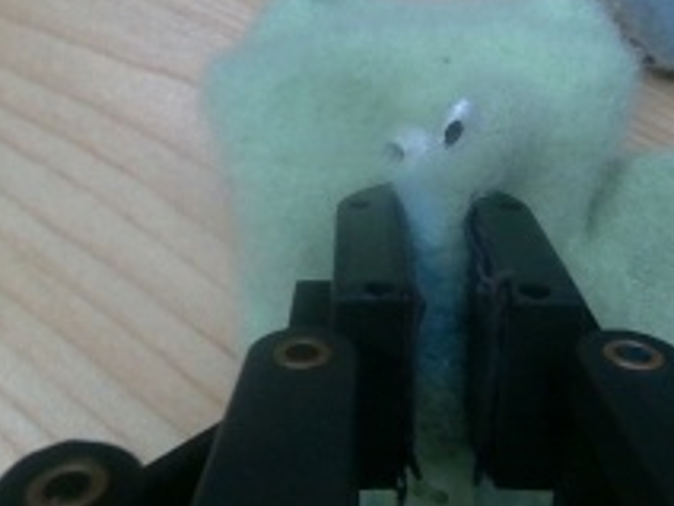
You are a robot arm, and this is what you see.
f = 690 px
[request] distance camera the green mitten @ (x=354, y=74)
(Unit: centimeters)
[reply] Somewhere near 9.2 centimeters.
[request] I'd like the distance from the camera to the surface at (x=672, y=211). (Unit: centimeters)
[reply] It's roughly 9.5 centimeters from the lens.
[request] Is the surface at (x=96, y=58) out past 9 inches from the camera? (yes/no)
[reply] no
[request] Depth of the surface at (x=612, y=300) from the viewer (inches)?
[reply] Around 3.9 inches.
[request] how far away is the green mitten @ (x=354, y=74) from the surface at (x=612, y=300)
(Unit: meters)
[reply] I get 0.048 meters.
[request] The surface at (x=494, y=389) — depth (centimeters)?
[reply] I'd say 7.1 centimeters.
